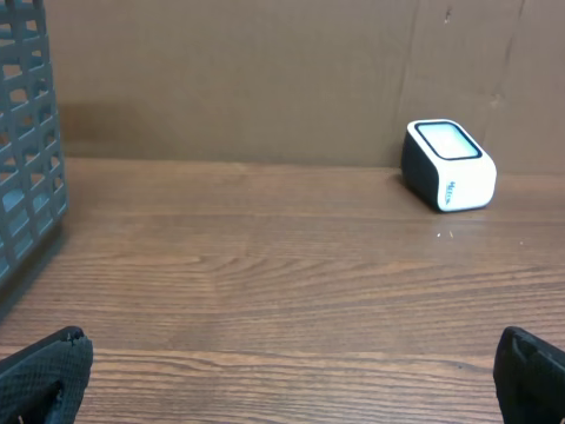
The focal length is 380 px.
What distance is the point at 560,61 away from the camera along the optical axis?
0.540 m

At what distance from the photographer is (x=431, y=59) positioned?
0.544m

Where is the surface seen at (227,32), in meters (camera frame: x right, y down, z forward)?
(-0.076, -0.251, 0.535)

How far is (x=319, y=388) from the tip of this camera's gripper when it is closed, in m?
0.205

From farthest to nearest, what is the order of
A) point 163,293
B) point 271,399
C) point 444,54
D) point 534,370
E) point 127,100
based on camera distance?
point 127,100 > point 444,54 > point 163,293 > point 271,399 > point 534,370

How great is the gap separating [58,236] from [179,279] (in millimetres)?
165

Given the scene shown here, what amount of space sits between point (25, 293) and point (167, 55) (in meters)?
0.370

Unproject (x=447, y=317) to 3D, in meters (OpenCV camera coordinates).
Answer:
(0.148, 0.094, 0.339)

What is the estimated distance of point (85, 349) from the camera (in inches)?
3.68

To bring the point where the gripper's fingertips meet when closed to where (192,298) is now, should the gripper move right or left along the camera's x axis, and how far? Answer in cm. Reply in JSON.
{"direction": "left", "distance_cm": 8.3}

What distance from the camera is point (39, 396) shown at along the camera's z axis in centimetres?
7.6

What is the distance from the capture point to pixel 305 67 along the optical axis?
555 mm

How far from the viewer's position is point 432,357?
300mm

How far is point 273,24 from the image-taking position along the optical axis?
52.7 cm

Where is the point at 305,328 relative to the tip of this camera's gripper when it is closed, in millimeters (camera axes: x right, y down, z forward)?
(19, 65, 229)

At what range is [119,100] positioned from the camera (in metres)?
0.587

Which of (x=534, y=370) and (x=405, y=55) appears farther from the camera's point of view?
(x=405, y=55)

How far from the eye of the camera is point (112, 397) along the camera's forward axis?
0.870 feet

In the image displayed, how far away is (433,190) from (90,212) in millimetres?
434

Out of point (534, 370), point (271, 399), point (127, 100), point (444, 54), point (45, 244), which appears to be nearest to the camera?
point (534, 370)

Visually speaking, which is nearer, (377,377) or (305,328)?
(377,377)

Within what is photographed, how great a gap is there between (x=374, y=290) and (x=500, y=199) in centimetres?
29.7

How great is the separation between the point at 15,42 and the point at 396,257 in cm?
39.8

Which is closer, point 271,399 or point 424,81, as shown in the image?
point 271,399

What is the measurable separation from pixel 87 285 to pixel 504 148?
61.9cm

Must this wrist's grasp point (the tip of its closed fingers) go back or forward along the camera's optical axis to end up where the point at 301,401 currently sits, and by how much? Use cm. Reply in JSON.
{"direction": "forward", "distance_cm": 17.2}

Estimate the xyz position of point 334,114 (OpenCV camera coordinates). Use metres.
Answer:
(0.081, -0.149, 0.588)
